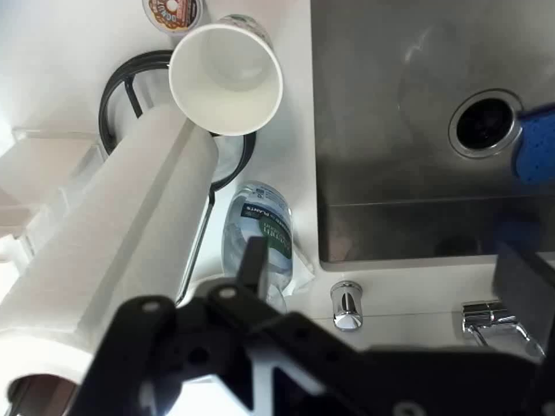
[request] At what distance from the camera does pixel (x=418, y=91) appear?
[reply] 63.8 centimetres
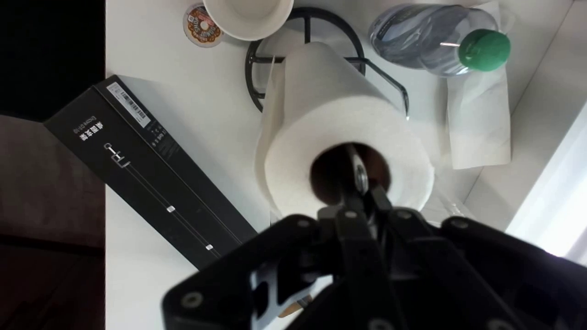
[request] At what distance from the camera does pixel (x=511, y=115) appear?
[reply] 51.7 centimetres
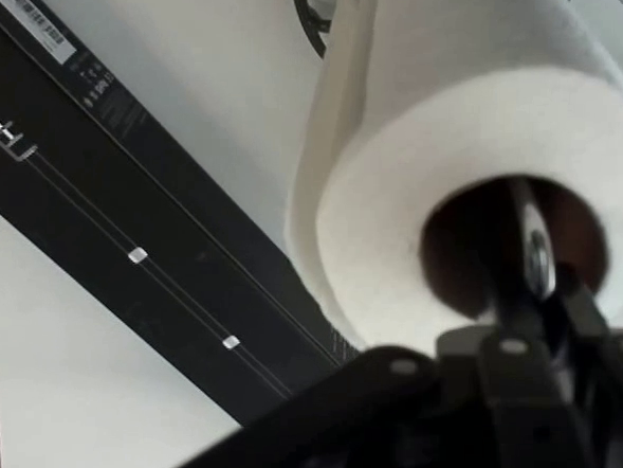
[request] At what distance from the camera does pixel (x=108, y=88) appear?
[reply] 48.5 centimetres
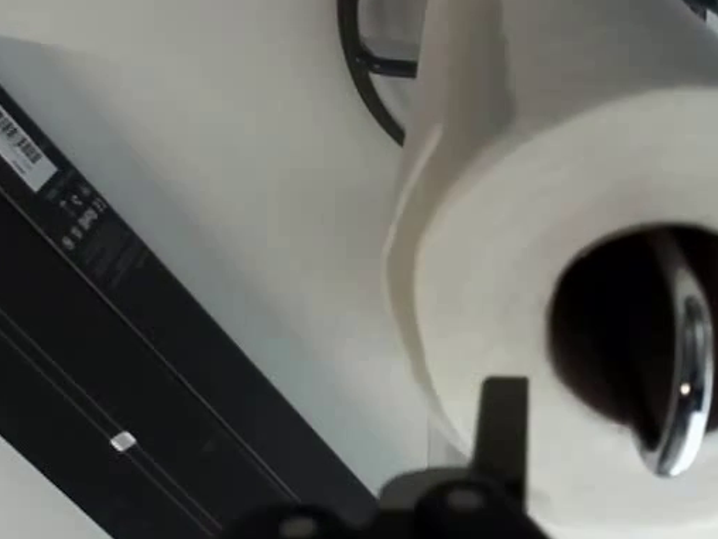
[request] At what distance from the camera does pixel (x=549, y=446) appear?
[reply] 18.5 centimetres
